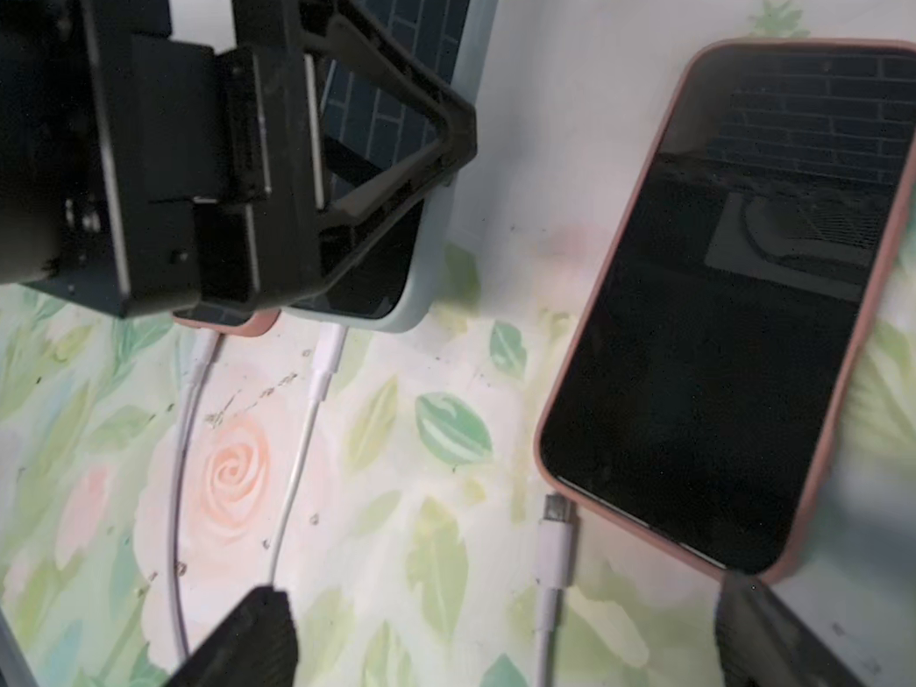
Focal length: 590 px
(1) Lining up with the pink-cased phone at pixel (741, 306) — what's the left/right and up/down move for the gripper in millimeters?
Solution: 70 millimeters to the right, 4 millimeters up.
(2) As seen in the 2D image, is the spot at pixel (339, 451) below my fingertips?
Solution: No.
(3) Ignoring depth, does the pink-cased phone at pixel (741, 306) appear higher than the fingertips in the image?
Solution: Yes.
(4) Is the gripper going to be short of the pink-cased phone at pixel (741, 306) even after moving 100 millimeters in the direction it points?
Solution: No.
